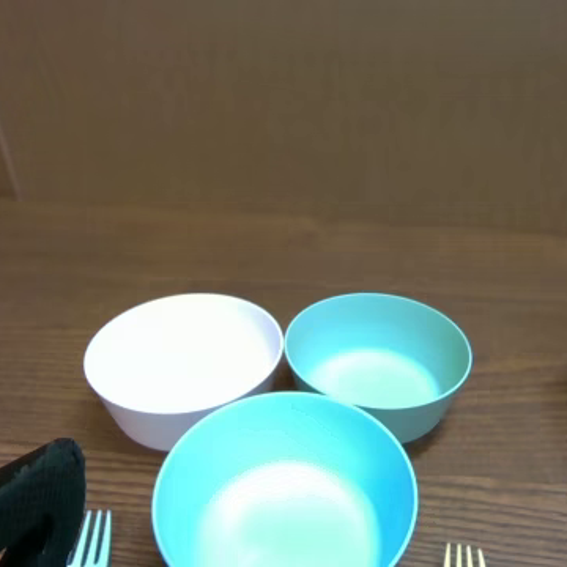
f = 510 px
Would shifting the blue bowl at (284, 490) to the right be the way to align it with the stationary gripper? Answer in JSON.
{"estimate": true}

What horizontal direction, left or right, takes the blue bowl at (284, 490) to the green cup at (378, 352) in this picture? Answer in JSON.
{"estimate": "right"}

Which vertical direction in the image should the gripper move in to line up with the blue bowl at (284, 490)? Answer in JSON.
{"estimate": "down"}

